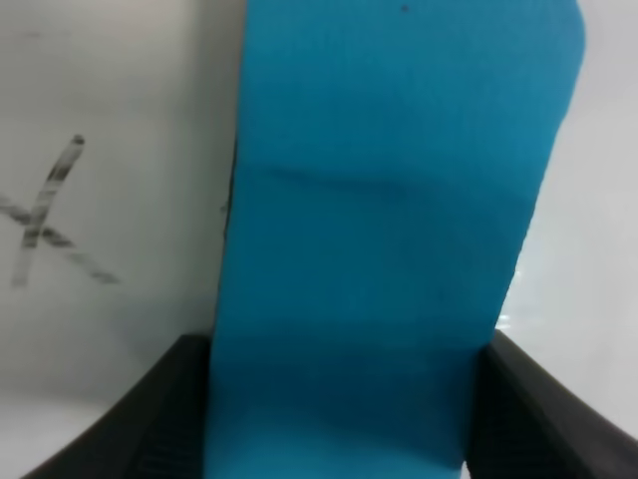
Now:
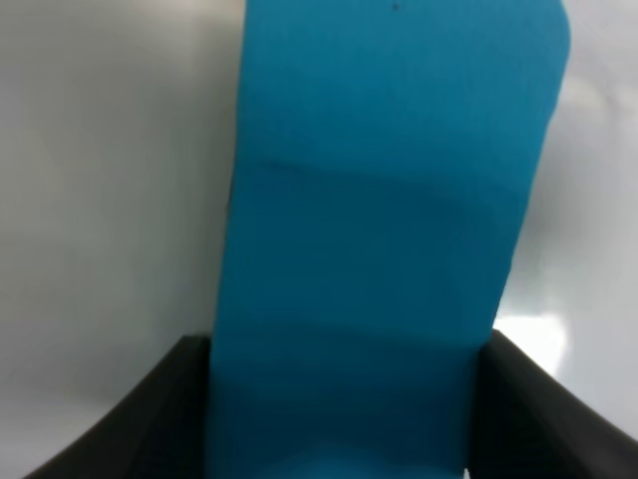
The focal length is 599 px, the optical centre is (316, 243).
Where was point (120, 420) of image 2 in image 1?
on the gripper
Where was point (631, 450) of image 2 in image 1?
on the gripper
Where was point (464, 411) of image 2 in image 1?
moved
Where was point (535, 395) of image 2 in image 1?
on the gripper
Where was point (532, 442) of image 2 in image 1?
on the gripper
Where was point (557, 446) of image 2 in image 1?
on the gripper
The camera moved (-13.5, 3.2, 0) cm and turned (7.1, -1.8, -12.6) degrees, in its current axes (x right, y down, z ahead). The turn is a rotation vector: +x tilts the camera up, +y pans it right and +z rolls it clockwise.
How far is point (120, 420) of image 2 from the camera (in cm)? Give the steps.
Same point in image 1: it moves with the camera, so can't triangulate
Depth by eye ≈ 9.2 cm
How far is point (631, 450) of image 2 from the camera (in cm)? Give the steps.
Same point in image 1: it moves with the camera, so can't triangulate
Depth by eye ≈ 9.2 cm
